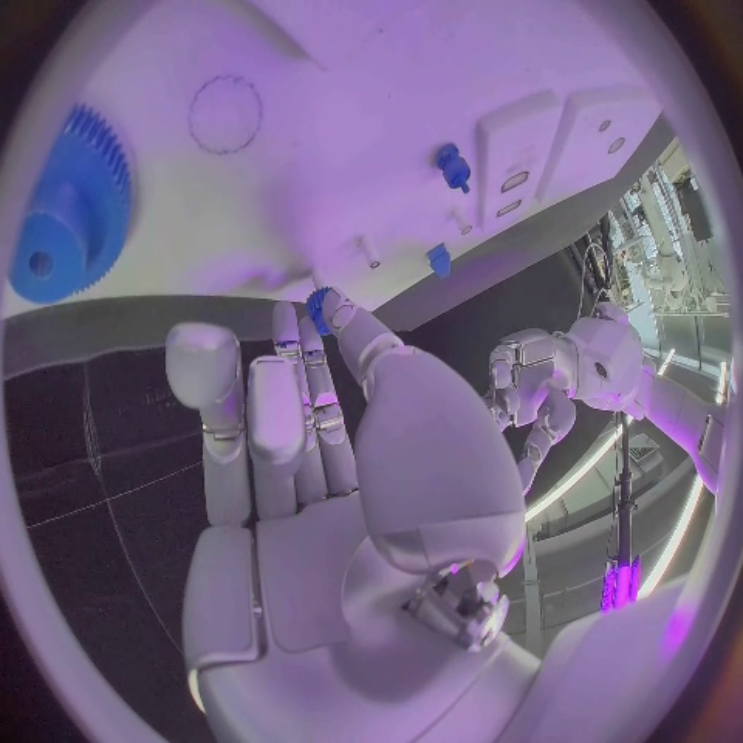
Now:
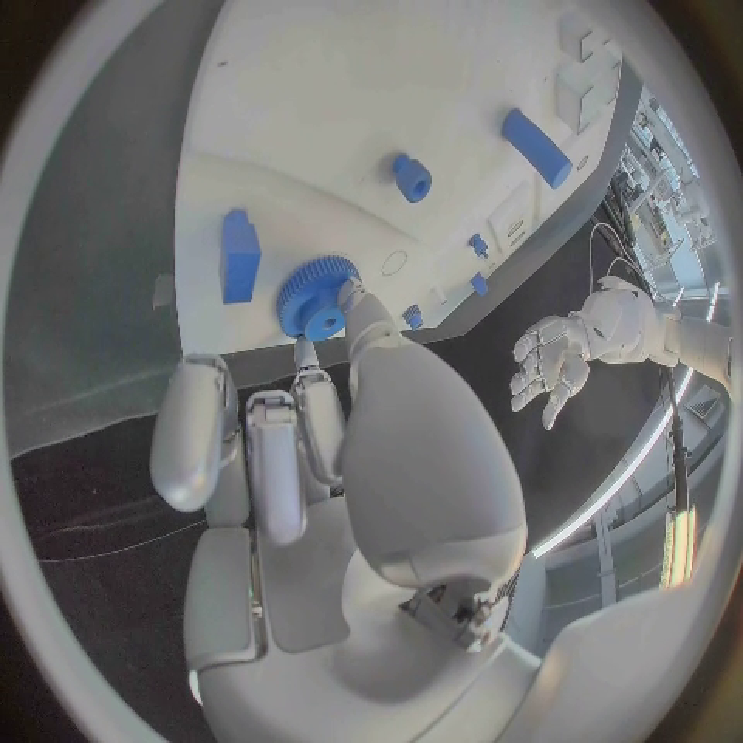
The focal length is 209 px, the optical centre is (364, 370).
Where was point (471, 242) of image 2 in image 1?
[440, 157]
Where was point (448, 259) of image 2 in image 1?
[389, 176]
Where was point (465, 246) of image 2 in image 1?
[428, 164]
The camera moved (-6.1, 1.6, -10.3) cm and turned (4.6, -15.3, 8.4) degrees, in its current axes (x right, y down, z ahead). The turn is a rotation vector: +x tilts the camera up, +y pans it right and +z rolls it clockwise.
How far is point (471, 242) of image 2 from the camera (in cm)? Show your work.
Match in image 1: (440, 157)
Lens distortion: too large to triangulate
Depth ≈ 18.3 cm
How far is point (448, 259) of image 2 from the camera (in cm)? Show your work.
Match in image 1: (389, 176)
Lens distortion: too large to triangulate
Depth ≈ 19.6 cm
